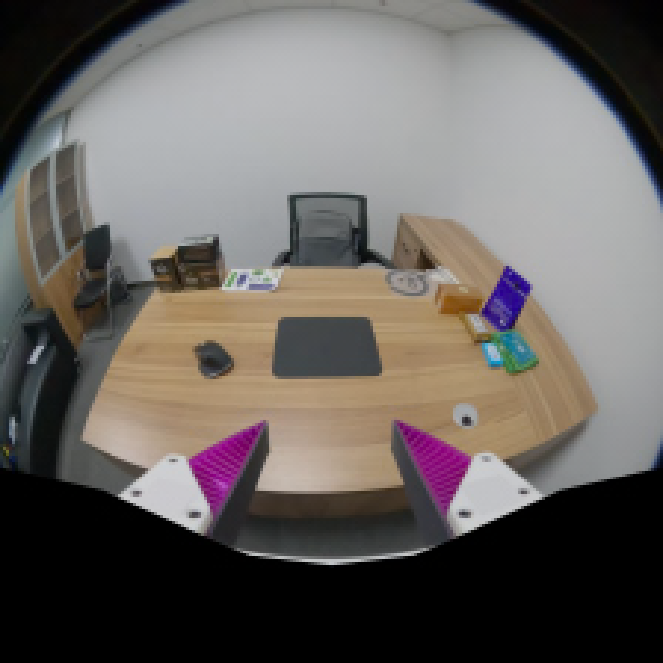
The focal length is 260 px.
**Question:** To slide the black office chair @ (x=327, y=229) horizontally in the image until it touches the small teal packet @ (x=495, y=353), which way does the black office chair @ (x=327, y=229) move, left or right?
**Answer:** right

**Question:** If you stood facing the lens, would the black office chair @ (x=327, y=229) be on your right compared to the small teal packet @ (x=495, y=353)?
**Answer:** yes

